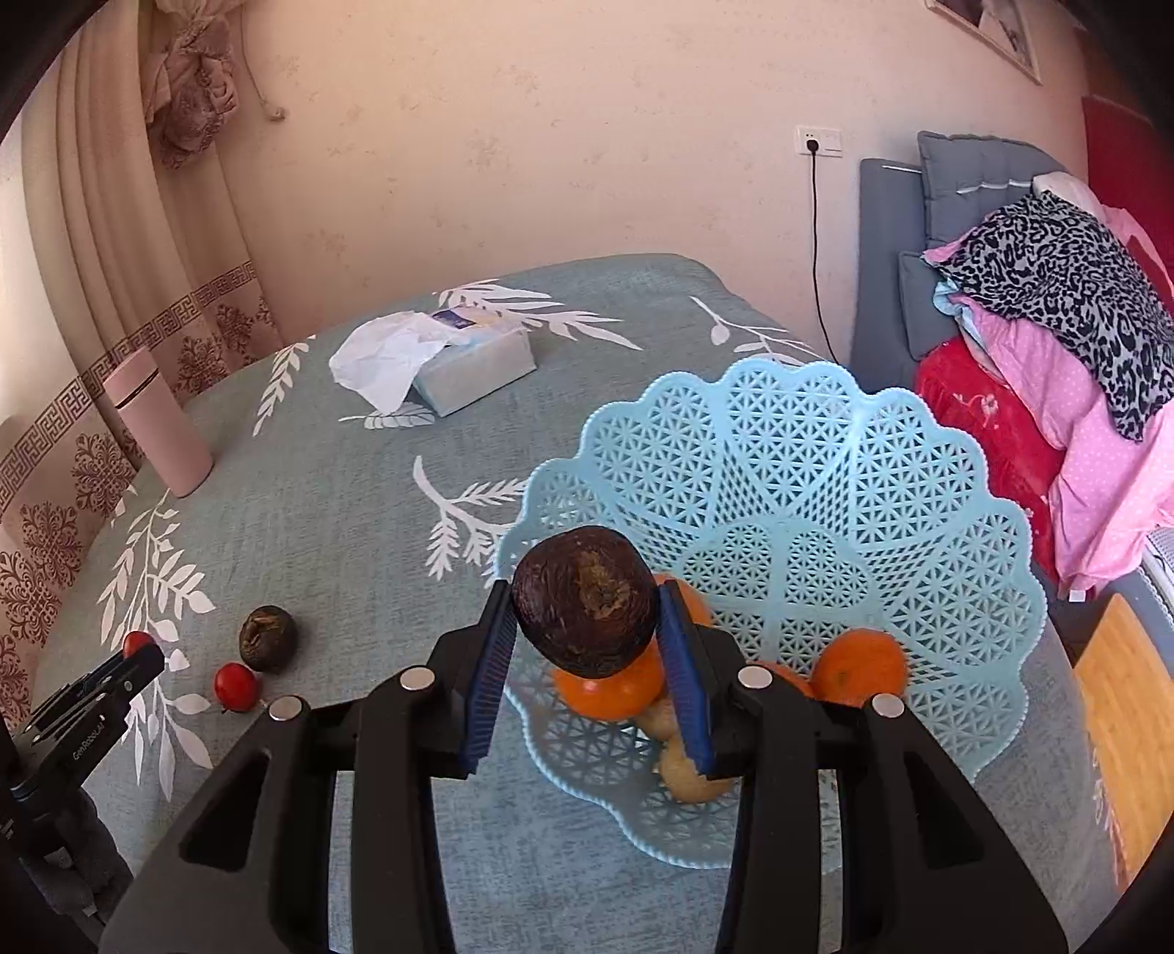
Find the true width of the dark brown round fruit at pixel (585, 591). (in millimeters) about 36 mm
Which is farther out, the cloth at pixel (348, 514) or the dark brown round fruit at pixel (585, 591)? the cloth
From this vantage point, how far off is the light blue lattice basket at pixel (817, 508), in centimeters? about 20.4 cm
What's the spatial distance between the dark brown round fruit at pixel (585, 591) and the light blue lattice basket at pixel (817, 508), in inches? about 5.9 in
